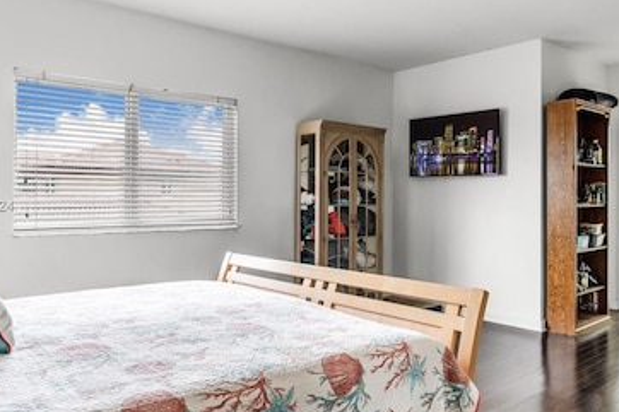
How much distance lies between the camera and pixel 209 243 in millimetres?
4394

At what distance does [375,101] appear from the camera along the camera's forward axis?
560 cm

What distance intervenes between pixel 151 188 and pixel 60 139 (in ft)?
2.25

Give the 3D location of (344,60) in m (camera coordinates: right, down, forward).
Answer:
(0.34, -1.38, 5.28)

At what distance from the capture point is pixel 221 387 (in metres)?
1.44

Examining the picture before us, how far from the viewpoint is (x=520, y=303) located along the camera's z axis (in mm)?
4740

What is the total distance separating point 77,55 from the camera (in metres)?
3.75

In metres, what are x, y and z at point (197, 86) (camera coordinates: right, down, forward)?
(-0.85, -0.91, 4.30)

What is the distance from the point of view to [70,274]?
3742 mm

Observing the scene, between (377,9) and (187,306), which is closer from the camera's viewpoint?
(187,306)

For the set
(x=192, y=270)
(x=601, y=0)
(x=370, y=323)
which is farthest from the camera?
(x=192, y=270)

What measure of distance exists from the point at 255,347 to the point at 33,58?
275 cm

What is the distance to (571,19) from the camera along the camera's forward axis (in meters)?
4.03

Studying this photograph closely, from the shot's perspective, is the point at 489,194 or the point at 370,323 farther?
the point at 489,194

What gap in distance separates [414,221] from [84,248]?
315cm

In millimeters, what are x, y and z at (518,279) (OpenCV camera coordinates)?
(1831, 642, 4742)

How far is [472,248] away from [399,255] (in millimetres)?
906

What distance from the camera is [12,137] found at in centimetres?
353

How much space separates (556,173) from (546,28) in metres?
1.18

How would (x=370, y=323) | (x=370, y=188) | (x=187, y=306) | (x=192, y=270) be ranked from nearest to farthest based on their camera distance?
(x=370, y=323)
(x=187, y=306)
(x=192, y=270)
(x=370, y=188)

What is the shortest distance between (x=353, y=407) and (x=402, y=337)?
13.2 inches

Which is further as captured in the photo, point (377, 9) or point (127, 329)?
point (377, 9)

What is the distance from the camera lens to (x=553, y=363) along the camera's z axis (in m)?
3.73
